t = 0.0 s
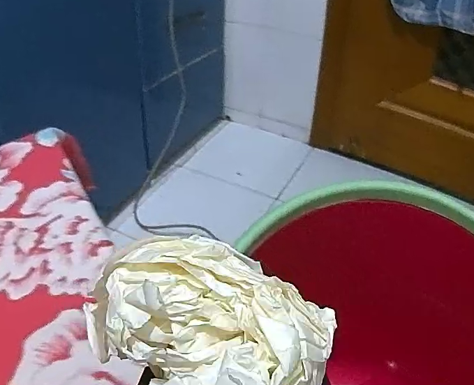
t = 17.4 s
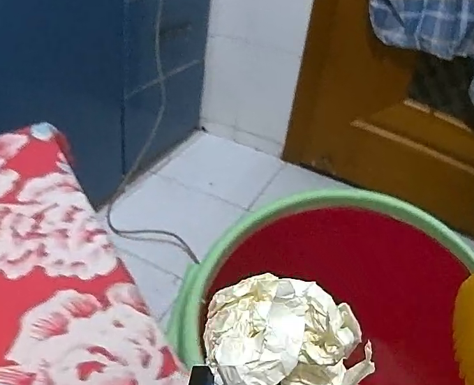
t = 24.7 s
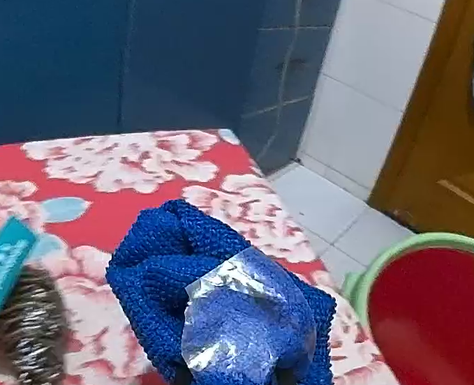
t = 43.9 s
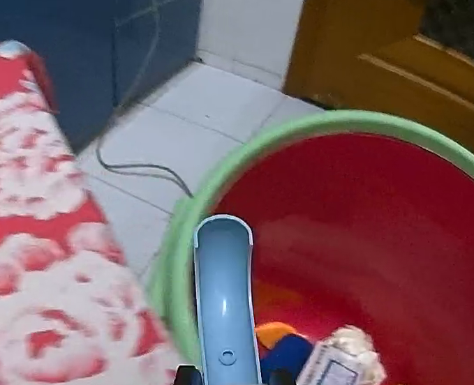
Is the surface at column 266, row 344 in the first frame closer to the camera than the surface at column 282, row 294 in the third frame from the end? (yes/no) Yes
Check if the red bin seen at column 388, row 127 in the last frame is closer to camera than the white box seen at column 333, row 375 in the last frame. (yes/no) Yes
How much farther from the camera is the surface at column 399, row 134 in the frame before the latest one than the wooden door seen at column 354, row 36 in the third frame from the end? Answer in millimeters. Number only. 184
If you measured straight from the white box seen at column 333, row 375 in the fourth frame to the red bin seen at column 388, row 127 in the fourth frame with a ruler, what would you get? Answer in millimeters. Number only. 208
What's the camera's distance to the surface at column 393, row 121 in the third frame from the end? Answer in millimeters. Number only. 1124
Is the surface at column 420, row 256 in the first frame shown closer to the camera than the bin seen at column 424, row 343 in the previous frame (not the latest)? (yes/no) Yes
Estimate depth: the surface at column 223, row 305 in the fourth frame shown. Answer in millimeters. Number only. 130
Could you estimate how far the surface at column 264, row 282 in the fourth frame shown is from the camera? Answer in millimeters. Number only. 369
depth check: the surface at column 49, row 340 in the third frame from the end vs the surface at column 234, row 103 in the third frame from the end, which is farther surface at column 234, row 103 in the third frame from the end
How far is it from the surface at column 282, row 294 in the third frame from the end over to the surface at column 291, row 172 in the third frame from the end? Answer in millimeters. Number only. 1214
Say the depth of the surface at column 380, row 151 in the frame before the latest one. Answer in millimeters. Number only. 1329
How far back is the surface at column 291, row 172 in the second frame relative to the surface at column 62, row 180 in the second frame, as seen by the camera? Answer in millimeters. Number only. 1025
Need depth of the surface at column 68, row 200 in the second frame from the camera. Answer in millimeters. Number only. 282
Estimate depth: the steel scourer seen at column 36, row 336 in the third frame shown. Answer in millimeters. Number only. 186
